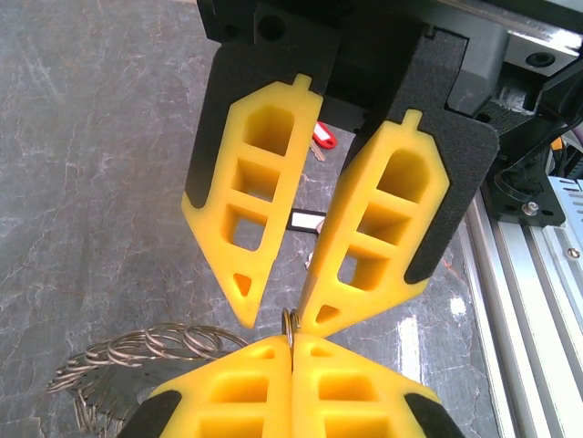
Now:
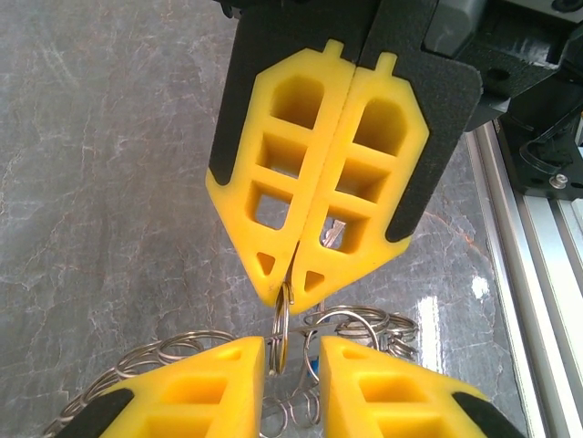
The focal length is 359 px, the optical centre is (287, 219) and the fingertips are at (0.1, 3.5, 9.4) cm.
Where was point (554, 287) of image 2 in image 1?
[526, 309]
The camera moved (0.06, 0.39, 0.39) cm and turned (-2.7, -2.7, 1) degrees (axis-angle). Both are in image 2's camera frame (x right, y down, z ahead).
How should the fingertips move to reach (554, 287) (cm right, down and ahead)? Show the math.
Same point in image 1: (526, 309)
Lens distortion: small
Without the rotation = (526, 309) rotated by (2.7, 2.7, -1) degrees = (550, 289)
Disparity in x = 550 - 554 = -4 px, too small to triangulate
Depth ≈ 27.0 cm
Right of the camera ≈ 20.3 cm
Down from the camera ≈ 5.2 cm
Offset = (right, down, depth) - fingertips = (20.3, 5.2, 27.0) - (0.1, 3.5, 9.4) = (20.2, 1.7, 17.6) cm
Would closing now pinch that exact spot? no
